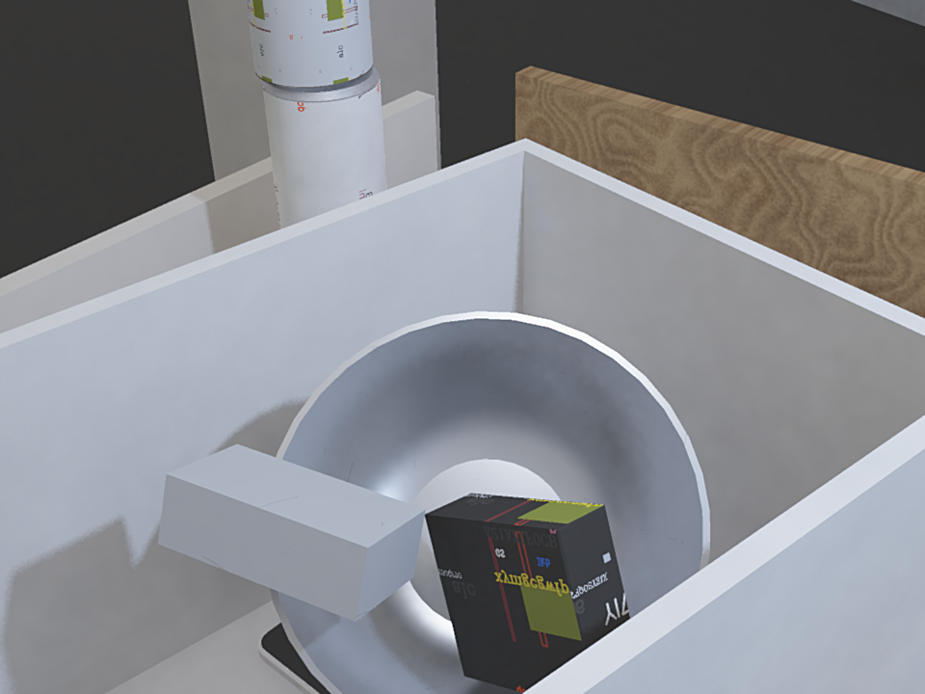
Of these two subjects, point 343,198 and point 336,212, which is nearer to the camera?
point 336,212

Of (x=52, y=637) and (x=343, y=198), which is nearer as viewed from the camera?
(x=52, y=637)

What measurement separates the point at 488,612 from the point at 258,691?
0.187m

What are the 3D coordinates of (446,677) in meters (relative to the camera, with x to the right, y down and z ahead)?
(-0.007, 0.144, 0.526)

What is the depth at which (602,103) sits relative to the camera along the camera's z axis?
95.8 centimetres

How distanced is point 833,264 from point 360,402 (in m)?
0.470

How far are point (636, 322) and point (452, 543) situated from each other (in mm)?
191

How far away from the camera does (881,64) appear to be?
3387 millimetres

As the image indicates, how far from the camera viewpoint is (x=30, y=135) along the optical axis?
310.6 cm

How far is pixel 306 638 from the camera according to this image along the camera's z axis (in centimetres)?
50.2

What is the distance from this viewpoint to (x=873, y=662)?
497 millimetres

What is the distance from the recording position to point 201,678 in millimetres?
632

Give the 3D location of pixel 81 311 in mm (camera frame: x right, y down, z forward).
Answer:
(-167, -15, 527)

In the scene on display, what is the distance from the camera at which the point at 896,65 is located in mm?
3378

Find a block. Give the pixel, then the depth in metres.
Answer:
(292,529), 0.451 metres

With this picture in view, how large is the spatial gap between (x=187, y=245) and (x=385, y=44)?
2.564ft

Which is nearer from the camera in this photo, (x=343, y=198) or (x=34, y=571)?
(x=34, y=571)

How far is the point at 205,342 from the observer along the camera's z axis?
0.572 m
